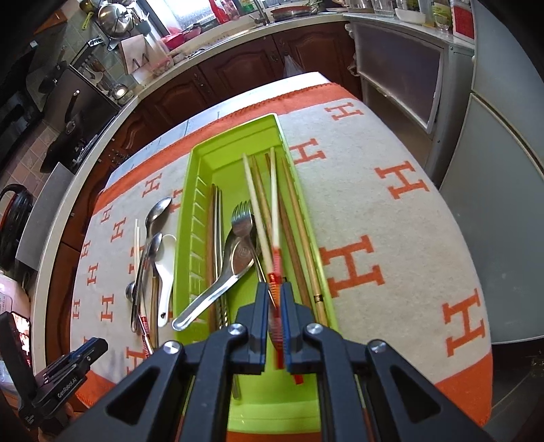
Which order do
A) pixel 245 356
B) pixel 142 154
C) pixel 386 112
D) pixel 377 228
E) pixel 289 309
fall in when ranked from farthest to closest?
pixel 386 112 > pixel 142 154 > pixel 377 228 > pixel 289 309 > pixel 245 356

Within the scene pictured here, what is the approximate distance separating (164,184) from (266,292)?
29.7cm

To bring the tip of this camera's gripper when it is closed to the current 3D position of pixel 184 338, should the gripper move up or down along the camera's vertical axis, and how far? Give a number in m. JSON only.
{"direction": "down", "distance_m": 0.045}

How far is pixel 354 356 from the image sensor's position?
0.066m

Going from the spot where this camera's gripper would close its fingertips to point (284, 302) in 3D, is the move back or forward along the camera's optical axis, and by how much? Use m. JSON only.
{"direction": "back", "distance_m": 0.025}

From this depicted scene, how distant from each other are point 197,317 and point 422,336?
177 millimetres

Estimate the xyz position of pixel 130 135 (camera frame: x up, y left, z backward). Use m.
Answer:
(0.445, 0.638, -0.692)

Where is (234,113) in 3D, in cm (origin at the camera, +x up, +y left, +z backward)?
(23.4, 7.4, -35.0)

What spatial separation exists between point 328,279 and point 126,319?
0.864ft

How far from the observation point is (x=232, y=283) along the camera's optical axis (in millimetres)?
175

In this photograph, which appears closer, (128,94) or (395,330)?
(395,330)

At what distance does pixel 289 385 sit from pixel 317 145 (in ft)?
0.846

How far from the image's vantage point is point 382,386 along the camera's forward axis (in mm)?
46

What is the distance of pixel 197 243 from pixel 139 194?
250 mm

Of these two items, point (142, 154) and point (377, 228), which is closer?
point (377, 228)

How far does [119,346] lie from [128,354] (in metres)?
0.026

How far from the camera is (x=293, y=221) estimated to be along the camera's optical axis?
19.8 centimetres

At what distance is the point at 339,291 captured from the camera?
0.157 meters

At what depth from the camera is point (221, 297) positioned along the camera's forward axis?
178 millimetres

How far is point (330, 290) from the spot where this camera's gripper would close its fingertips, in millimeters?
55

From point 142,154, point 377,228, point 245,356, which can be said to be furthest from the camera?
point 142,154

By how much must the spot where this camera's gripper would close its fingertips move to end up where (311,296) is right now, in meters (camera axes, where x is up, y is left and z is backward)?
(-0.013, -0.030, -0.030)

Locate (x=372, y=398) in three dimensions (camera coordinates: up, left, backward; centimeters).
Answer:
(-5.6, -3.4, -4.8)

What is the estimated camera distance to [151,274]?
23.4cm

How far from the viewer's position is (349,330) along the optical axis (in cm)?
14.0

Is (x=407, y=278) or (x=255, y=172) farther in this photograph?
(x=255, y=172)

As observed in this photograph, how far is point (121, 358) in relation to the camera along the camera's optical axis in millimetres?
190
